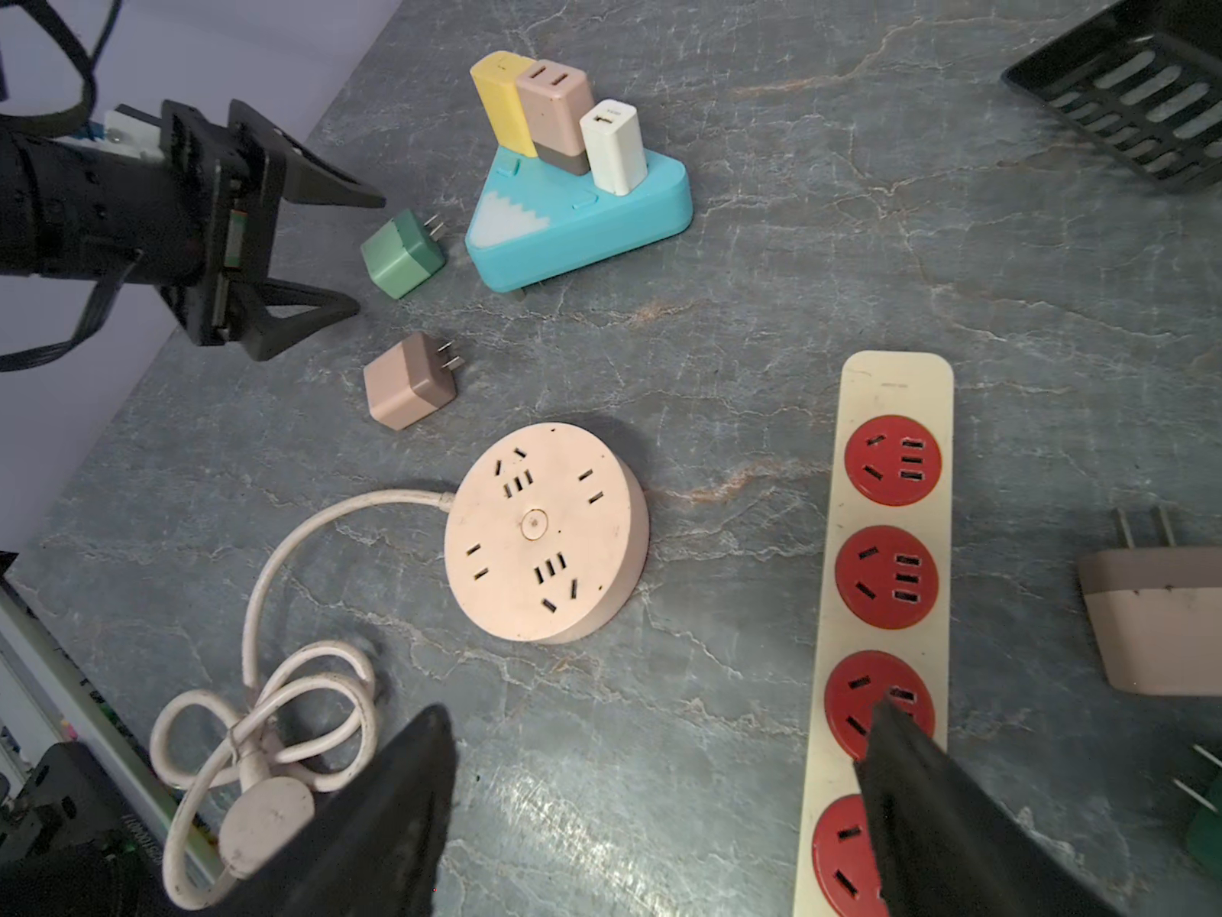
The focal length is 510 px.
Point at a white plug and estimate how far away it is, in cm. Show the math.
Location: (615, 147)
Endpoints: (587, 153), (641, 142)
Size in pixels = √((641 - 587)² + (153 - 142)²) = 55 px
Physical size ≈ 3.0 cm
Distance from the camera = focal length × physical size / size in pixels = 510 × 3.0 / 55 = 27.8 cm
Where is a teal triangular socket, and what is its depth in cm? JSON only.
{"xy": [584, 230], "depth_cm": 29.3}
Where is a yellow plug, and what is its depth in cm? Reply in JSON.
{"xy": [500, 104], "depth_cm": 30.2}
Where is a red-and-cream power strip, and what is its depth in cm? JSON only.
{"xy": [893, 380], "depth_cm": 22.5}
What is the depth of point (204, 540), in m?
0.340
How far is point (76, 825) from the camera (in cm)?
28.9
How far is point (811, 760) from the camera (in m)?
0.189
